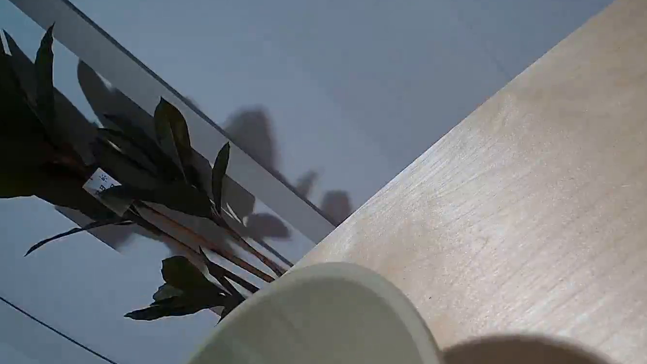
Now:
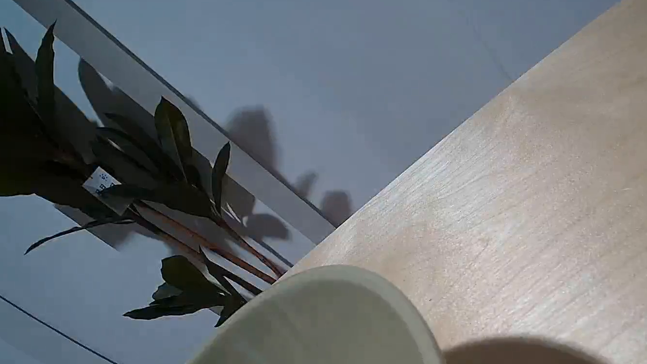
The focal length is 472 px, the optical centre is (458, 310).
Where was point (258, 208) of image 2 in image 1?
[258, 208]
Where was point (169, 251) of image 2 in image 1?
[170, 252]
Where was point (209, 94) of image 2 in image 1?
[207, 94]
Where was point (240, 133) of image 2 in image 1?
[239, 133]
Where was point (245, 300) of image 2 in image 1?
[243, 299]
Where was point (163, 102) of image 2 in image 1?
[163, 103]
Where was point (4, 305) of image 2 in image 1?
[5, 306]
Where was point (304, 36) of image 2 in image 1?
[303, 36]
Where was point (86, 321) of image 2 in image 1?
[87, 322]
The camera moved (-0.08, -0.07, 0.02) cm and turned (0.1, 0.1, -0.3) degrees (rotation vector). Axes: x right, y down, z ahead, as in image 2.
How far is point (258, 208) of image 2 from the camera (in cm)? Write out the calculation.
Match in image 1: (258, 208)
Lens distortion: small
Without the rotation = (258, 208) rotated by (-0.1, -0.1, 0.3) degrees = (258, 208)
Shift in x = 258 − 258 = 0 px, too small to triangulate
Depth by eye ≈ 142.2 cm
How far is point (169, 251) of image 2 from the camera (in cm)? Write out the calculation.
Match in image 1: (170, 252)
Lens distortion: too large to triangulate
Depth by eye ≈ 147.3 cm
